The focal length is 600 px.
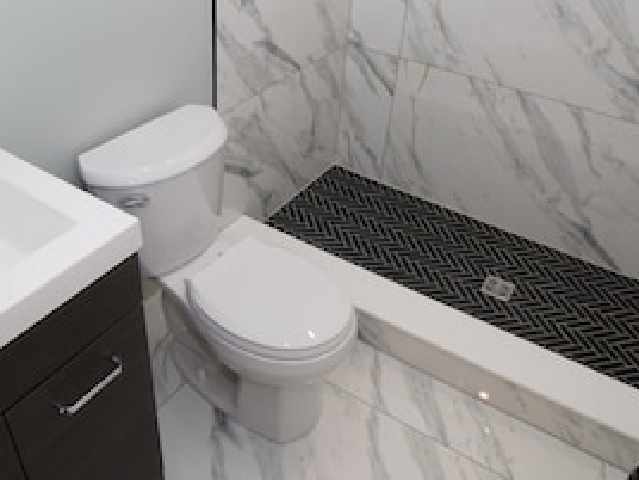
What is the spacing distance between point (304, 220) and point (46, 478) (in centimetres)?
149

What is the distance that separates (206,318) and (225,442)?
45 centimetres

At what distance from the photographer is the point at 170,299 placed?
1667 millimetres

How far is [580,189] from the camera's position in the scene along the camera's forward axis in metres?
2.21

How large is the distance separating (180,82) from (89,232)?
0.81 meters

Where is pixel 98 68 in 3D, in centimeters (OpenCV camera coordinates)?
(-55, -43, 141)

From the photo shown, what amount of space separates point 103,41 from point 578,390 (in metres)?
1.58

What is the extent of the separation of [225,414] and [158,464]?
1.29 ft

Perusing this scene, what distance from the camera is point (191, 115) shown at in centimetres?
159

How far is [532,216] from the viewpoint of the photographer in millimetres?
2366

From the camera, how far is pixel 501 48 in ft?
6.85

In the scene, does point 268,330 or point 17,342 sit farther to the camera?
point 268,330

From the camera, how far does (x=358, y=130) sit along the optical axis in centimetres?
257

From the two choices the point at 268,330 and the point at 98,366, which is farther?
the point at 268,330

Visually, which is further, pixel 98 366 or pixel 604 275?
pixel 604 275

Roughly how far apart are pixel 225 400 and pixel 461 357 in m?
0.70

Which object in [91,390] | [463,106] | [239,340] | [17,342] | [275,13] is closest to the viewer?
[17,342]

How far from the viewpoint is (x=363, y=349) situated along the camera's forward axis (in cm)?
204

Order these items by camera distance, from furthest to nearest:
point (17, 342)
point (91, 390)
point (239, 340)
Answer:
point (239, 340) → point (91, 390) → point (17, 342)

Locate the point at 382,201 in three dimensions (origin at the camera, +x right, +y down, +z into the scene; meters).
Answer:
(0.26, -0.18, 2.59)

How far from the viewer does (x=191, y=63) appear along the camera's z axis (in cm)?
168

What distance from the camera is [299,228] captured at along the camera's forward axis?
240 cm

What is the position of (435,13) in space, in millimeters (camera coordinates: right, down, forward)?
(412, -831, 2134)
